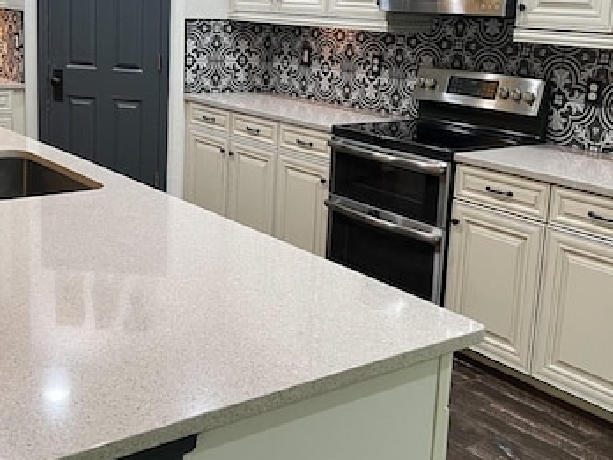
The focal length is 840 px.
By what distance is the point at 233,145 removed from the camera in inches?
185

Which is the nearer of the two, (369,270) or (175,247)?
(175,247)

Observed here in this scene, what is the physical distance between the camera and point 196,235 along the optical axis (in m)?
2.03

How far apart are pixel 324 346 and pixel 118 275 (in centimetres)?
50

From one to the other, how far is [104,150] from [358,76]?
160 centimetres

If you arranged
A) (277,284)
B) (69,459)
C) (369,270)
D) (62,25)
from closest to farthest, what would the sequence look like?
(69,459) < (277,284) < (369,270) < (62,25)

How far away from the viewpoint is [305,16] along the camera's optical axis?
14.8ft

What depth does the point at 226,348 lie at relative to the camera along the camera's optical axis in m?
1.40

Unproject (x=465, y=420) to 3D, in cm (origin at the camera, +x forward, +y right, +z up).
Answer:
(312, 57, -68)

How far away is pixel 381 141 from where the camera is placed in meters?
3.67

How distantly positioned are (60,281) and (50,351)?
0.33 m

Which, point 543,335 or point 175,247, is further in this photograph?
point 543,335

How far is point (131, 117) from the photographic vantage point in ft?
16.4

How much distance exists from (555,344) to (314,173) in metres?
1.47

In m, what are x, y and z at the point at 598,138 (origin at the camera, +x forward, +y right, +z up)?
(3.56, 1.22, 0.39)

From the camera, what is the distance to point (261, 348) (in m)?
1.41

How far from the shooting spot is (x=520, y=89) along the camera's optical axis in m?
3.73

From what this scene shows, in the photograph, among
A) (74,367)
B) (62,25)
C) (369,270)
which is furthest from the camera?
(62,25)

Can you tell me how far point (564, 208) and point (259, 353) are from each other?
1.97 meters

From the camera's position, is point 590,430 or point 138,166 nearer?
point 590,430

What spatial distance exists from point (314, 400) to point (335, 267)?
522 mm

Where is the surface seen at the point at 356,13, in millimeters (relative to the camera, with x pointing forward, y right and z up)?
(4204, 254, 1097)

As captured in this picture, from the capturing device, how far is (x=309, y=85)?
5073 millimetres
